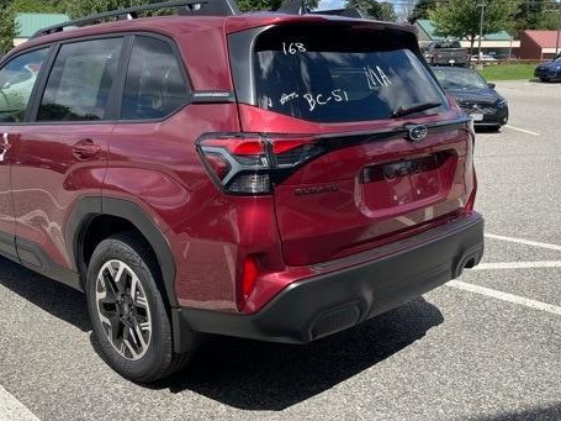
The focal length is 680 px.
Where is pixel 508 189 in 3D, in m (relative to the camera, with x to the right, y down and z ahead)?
(2.94, -0.27, 8.95)

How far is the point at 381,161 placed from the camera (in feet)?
10.5

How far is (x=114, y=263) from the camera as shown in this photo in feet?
11.4

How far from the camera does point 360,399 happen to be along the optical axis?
3410 mm

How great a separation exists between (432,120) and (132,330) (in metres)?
1.90

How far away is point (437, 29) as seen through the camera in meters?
56.7

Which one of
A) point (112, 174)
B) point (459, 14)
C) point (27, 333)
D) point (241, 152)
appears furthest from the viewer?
point (459, 14)

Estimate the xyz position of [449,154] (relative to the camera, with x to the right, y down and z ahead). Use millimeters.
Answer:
(915, -302, 3744)

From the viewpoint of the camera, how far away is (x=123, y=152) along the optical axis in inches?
129

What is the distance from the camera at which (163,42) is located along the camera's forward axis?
3.32 meters

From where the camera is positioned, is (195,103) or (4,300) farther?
(4,300)

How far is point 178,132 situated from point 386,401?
1.66 meters

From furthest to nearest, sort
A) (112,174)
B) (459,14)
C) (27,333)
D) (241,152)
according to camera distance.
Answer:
1. (459,14)
2. (27,333)
3. (112,174)
4. (241,152)

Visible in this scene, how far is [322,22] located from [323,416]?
187 centimetres

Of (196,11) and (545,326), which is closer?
(196,11)

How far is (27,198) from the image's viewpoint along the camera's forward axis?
13.3ft

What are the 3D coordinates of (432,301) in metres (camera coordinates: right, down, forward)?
(1.04, 0.63, 4.76)

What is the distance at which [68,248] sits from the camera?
3.76 meters

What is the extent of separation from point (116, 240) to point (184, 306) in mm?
592

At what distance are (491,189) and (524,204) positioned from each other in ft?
3.06

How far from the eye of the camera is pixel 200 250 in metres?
2.95

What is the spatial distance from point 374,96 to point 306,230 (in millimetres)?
870
